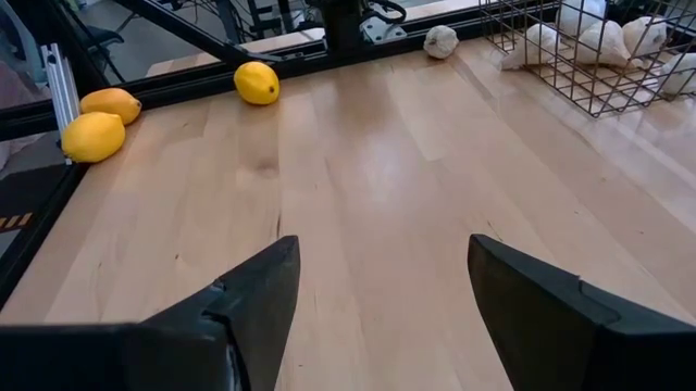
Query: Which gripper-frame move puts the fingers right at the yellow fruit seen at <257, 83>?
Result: 12.3 centimetres left, 3.2 centimetres up, 36.3 centimetres forward
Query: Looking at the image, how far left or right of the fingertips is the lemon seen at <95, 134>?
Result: 29.6 centimetres left
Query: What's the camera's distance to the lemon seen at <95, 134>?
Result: approx. 39.6 centimetres
